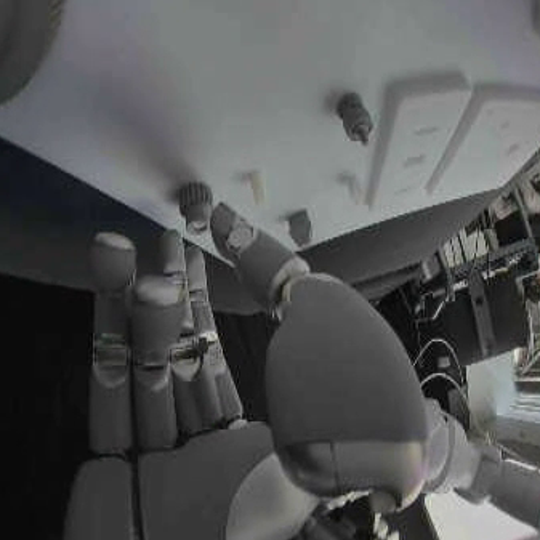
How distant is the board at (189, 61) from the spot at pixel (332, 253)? Taking depth into account, the spot at pixel (332, 253) and the board at (189, 61) are 0.295 m apart.
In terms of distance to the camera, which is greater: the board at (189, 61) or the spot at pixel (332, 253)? Between the board at (189, 61) and the spot at pixel (332, 253), the more distant from the lens is the spot at pixel (332, 253).
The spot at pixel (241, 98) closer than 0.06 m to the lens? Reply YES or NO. NO
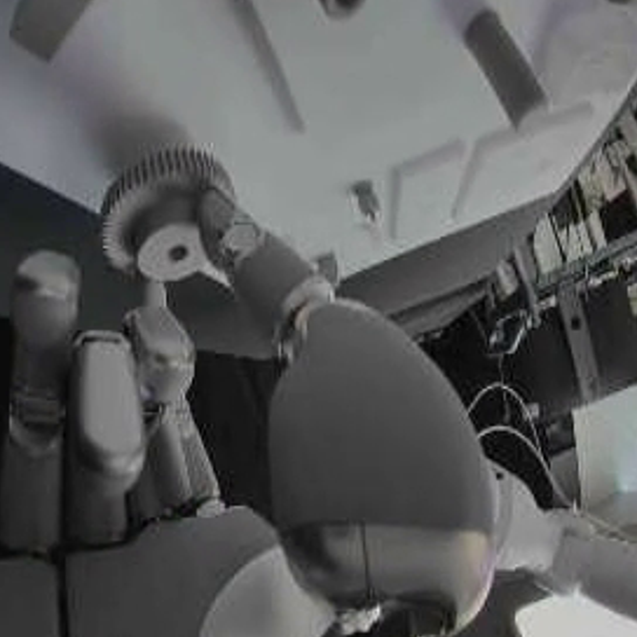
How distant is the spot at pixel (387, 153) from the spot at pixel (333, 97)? Taking depth into account, the spot at pixel (333, 97) and the spot at pixel (387, 153) are 0.077 m apart.
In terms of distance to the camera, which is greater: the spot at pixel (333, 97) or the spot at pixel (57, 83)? Between the spot at pixel (333, 97) and the spot at pixel (57, 83), the more distant from the lens is the spot at pixel (333, 97).
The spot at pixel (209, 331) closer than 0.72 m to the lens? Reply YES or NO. YES
